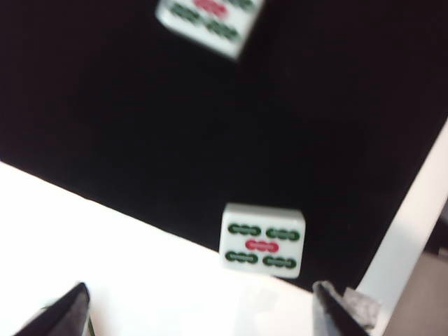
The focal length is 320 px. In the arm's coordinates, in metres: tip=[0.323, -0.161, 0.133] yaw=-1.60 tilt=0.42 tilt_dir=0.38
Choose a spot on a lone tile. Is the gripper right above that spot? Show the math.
Lone tile: pixel (262, 241)
Where the gripper would land: (237, 222)
Offset right in the picture ≈ 0.014 m
Offset up in the picture ≈ -0.010 m
Picture right, in the arm's axes = (cos(yaw), sin(yaw)) = (cos(-1.60), sin(-1.60)) = (-0.029, -1.000)
Picture up, in the arm's axes = (-sin(yaw), cos(yaw)) = (1.000, -0.029)
Move = offset right · picture right + offset up · picture up = 0.014 · (-0.029, -1.000) + (-0.010) · (1.000, -0.029) = (-0.010, -0.014) m
Goal = tip + move = (0.323, -0.161) + (-0.010, -0.014) = (0.313, -0.175) m
Length of the move = √((-0.010)² + (-0.014)²) = 0.017 m
Lined up (within 0.02 m)? 0.017 < 0.02, so yes
